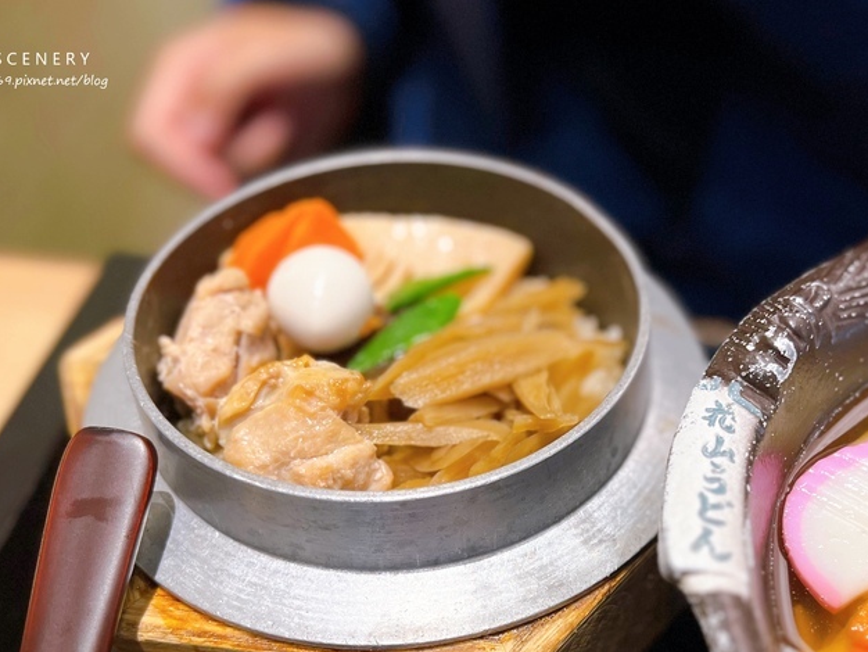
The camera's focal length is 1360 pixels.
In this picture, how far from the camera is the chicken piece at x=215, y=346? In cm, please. 34.1 cm
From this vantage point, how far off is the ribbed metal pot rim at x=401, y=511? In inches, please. 11.8 in
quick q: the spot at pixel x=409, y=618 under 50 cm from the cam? yes
